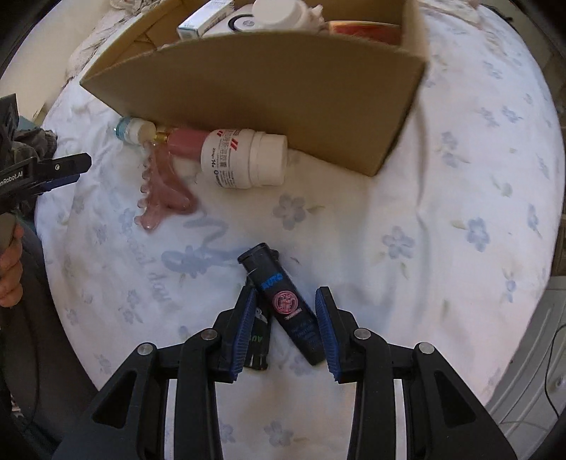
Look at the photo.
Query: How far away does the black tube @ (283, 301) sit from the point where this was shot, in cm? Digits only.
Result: 11.2
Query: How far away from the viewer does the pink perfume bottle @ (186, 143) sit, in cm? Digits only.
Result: 14.5
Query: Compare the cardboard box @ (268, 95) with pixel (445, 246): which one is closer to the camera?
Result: cardboard box @ (268, 95)
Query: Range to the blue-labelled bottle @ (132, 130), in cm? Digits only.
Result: 15.3
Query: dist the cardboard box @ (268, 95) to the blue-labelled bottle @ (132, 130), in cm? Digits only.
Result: 15.8
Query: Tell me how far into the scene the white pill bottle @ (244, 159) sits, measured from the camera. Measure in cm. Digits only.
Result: 11.2
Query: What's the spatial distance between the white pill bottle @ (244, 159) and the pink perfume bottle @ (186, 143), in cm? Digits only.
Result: 7.1
